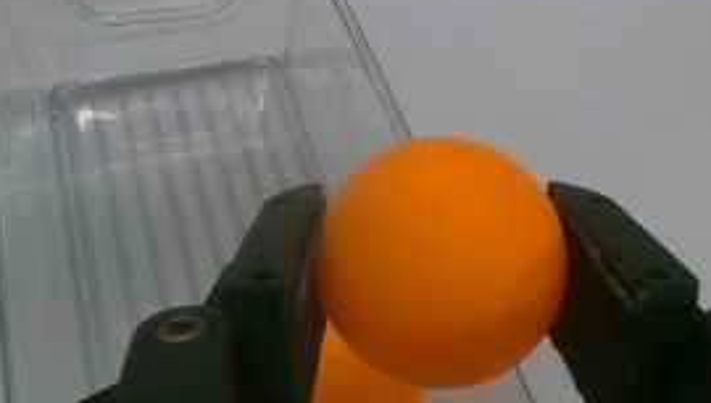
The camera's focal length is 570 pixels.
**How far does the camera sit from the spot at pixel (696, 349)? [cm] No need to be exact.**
around 6 centimetres

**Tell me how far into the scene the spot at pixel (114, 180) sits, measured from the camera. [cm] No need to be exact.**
around 21 centimetres

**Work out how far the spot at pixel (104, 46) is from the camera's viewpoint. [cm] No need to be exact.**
around 22 centimetres

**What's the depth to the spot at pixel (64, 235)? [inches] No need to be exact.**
around 8 inches

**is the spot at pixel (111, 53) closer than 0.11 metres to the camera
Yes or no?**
no

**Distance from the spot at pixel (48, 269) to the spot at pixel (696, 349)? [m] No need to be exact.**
around 0.19 metres

